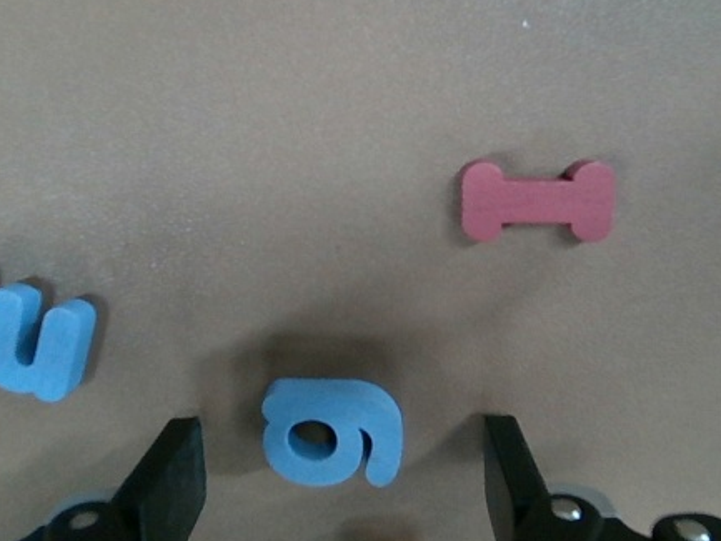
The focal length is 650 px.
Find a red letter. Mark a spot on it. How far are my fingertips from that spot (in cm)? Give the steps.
Where the fingertips would meet: at (342, 441), depth ≈ 16.4 cm
Red letter: at (538, 202), depth ≈ 13.8 cm
Forward = object depth − fingertip depth = 13.8 − 16.4 = -2.6 cm
Right of the fingertips ≈ 4.4 cm
Down from the fingertips ≈ -6.1 cm
Distance = √(forward² + right² + down²) = √((-2.6)² + 4.4² + (-6.1)²) = 8.0 cm
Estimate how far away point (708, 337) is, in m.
0.148
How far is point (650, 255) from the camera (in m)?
0.146
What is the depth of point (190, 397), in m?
0.158
